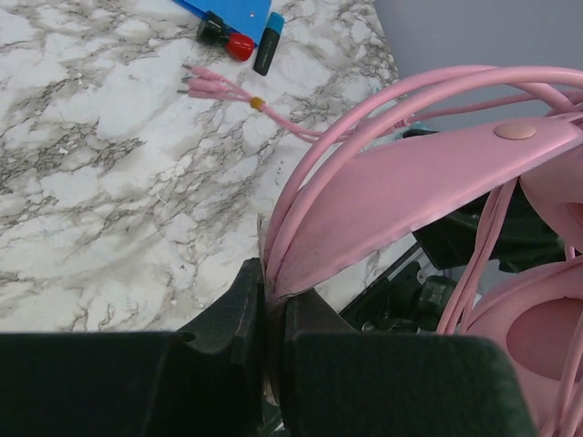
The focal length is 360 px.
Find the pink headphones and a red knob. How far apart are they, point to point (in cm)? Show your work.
Pink headphones: at (319, 234), depth ≈ 11.0 cm
Red knob: at (240, 47), depth ≈ 51.4 cm
Difference in the image plane ≈ 27.2 cm
Depth difference = 51.4 - 11.0 = 40.4 cm
Distance = √(difference in the image plane² + depth difference²) = √(27.2² + 40.4²) = 48.7 cm
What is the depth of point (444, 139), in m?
0.12
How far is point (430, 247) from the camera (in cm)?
32.4
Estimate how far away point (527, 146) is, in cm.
10.1
